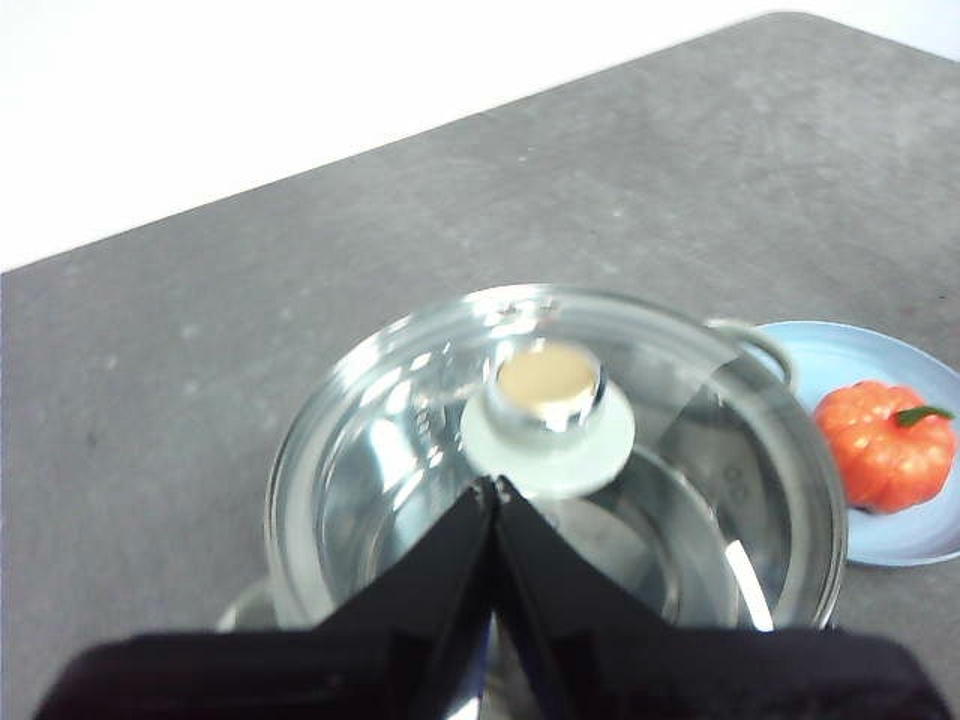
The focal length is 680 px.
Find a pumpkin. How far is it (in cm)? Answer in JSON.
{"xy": [885, 444], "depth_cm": 39.5}
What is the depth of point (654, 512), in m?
0.38
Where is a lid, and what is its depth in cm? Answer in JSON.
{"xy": [390, 450], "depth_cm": 35.8}
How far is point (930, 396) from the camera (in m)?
0.48
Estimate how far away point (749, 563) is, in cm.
31.9
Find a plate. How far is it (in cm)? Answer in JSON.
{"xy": [840, 351], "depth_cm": 52.0}
